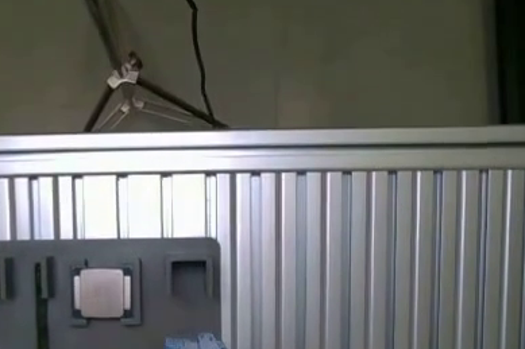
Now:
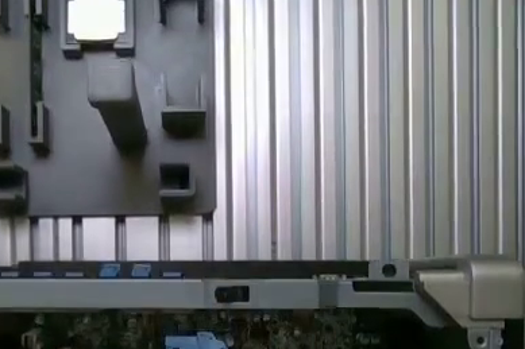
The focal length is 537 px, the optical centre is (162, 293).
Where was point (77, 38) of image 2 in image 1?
[84, 315]
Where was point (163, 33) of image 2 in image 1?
[170, 303]
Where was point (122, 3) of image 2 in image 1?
[128, 279]
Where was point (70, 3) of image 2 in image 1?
[76, 278]
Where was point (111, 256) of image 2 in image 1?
out of view
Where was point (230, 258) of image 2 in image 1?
out of view
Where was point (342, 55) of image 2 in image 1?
[348, 322]
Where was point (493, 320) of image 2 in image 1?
out of view
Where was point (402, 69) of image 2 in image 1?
[408, 336]
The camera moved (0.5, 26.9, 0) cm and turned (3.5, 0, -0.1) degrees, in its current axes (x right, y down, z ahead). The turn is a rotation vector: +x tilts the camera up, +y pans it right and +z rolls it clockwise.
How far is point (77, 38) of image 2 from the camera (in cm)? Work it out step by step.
In image 1: (84, 315)
Lens distortion: small
Without the rotation = (84, 315) rotated by (-3.5, 0, 0.1) degrees = (84, 348)
Disparity in y = 348 − 38 = 310 px
Pixels from centre = 348 − 293 = 55 px
Depth = (focal length × move down − pixels from centre × move ahead) / disparity = (537 × 26.9 − 55 × 0) / 310 = (14445.3 − 0) / 310 = 14445.3 / 310 = 46.6 cm
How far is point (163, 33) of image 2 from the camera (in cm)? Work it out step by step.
In image 1: (170, 303)
Lens distortion: small
Without the rotation = (170, 303) rotated by (-3.5, 0, 0.1) degrees = (170, 336)
Disparity in y = 336 − 33 = 303 px
Pixels from centre = 336 − 293 = 43 px
Depth = (focal length × move down − pixels from centre × move ahead) / disparity = (537 × 26.9 − 43 × 0) / 303 = (14445.3 − 0) / 303 = 14445.3 / 303 = 47.7 cm
